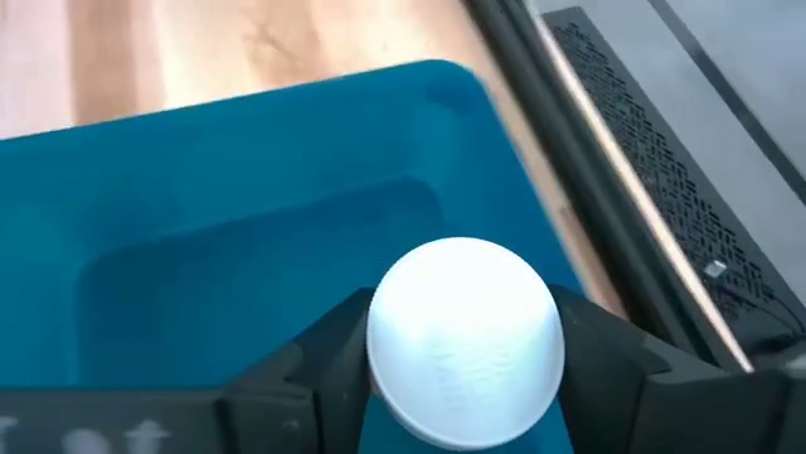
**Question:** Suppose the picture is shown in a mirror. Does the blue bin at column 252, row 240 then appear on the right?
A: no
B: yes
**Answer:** B

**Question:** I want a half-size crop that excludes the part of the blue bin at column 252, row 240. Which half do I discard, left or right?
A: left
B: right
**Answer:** A

